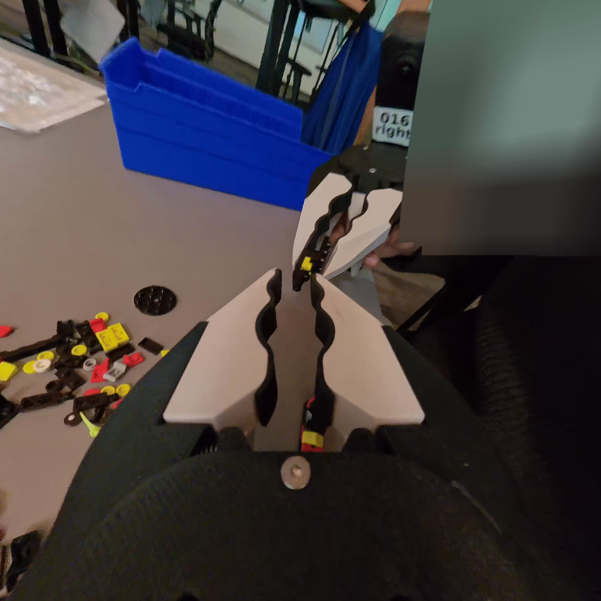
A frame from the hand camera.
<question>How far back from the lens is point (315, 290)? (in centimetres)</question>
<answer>12.8 cm</answer>
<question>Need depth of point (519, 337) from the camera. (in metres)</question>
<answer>0.204 m</answer>
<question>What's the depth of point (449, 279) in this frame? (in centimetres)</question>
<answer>41.4 cm</answer>
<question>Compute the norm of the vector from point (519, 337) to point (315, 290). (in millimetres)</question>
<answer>189 mm</answer>
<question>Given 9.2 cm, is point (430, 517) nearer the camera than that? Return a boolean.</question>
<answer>true</answer>
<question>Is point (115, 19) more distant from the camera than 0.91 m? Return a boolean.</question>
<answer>true</answer>
